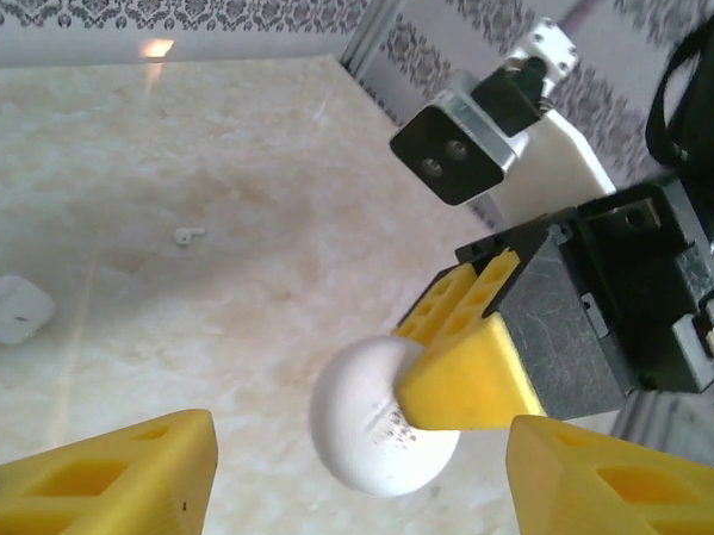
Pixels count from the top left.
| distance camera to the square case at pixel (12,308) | 13in |
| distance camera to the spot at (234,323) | 17in |
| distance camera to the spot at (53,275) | 15in |
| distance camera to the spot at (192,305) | 16in |
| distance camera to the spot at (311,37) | 29in |
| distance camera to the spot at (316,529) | 14in |
